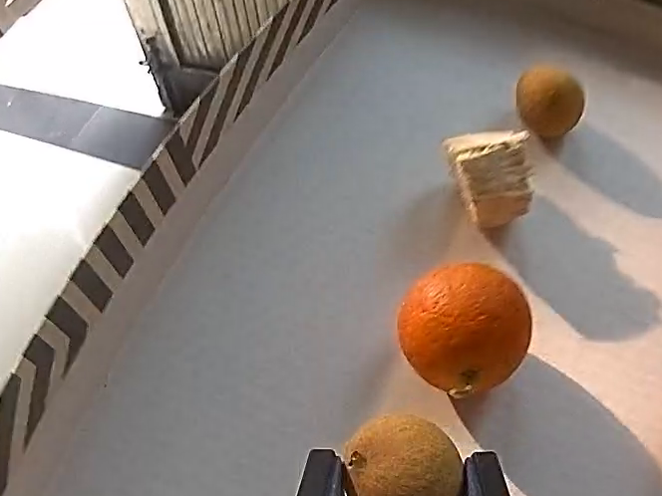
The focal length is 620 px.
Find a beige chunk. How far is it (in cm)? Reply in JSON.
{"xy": [493, 172], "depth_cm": 16.1}
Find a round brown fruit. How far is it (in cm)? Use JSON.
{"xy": [404, 465], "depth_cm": 11.1}
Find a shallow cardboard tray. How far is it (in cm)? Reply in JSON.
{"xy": [226, 317], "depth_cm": 16.8}
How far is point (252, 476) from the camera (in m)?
0.150
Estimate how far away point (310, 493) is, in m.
0.103
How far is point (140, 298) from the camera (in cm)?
16.2
